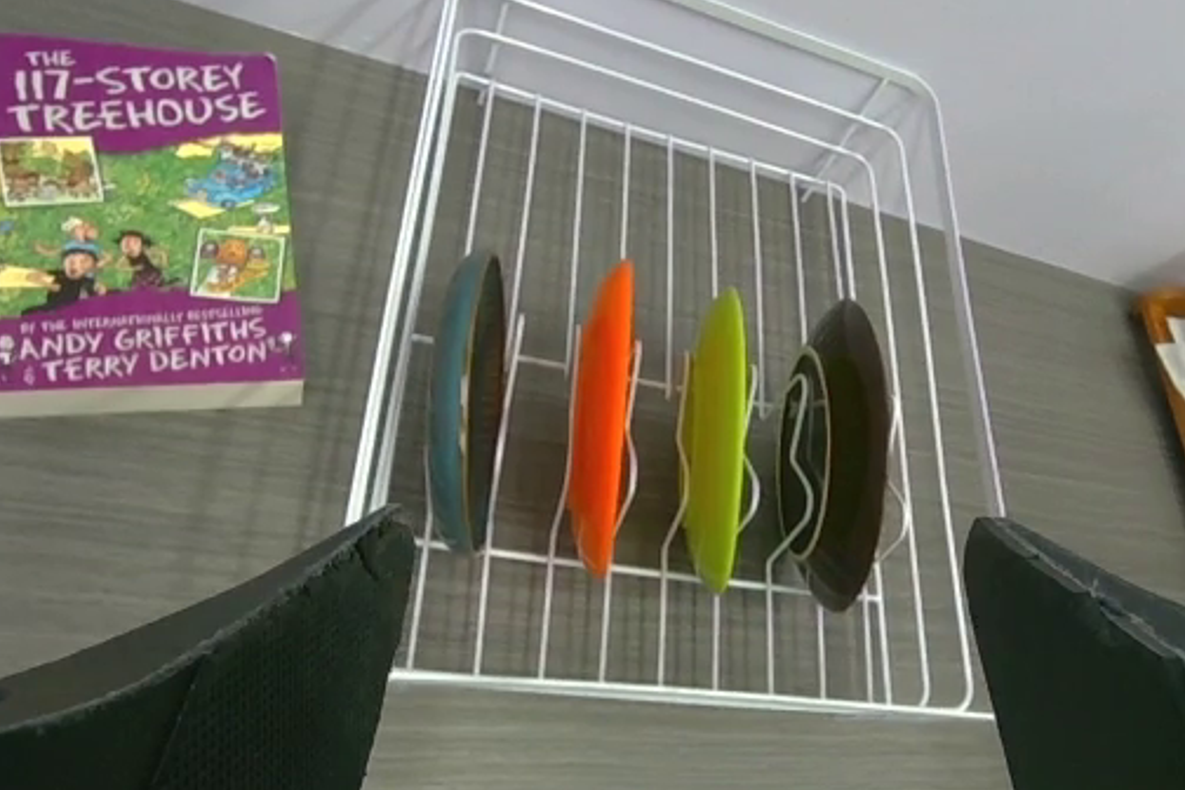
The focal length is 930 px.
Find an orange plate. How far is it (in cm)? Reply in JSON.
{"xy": [603, 396], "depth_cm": 36.5}
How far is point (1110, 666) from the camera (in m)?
0.096
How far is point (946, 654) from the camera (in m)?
0.552
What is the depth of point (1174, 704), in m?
0.083
